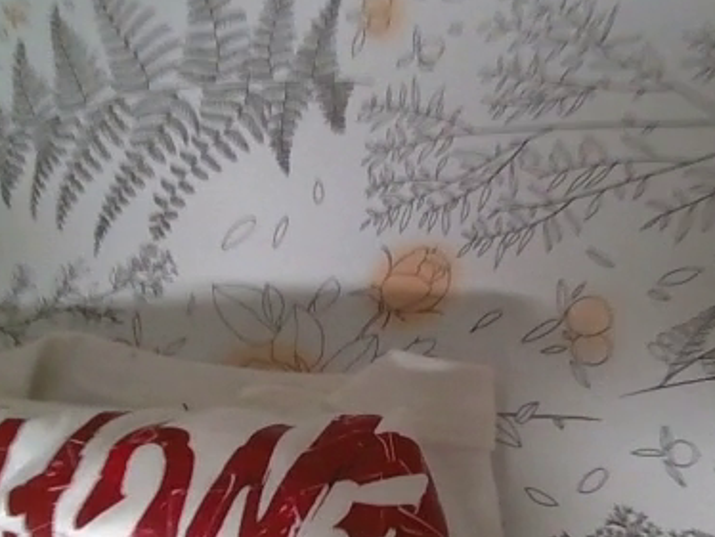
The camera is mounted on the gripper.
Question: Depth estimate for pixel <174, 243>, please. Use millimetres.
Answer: 223 millimeters

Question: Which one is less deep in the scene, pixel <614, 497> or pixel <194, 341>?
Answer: pixel <614, 497>

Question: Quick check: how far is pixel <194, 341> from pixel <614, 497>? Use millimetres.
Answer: 120 millimeters

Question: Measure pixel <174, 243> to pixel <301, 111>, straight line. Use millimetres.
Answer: 53 millimeters

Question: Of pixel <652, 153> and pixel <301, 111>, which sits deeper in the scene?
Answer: pixel <301, 111>

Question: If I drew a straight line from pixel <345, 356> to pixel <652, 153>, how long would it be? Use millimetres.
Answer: 90 millimeters

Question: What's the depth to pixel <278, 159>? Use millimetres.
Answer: 216 millimeters

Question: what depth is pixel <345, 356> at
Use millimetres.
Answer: 193 millimeters

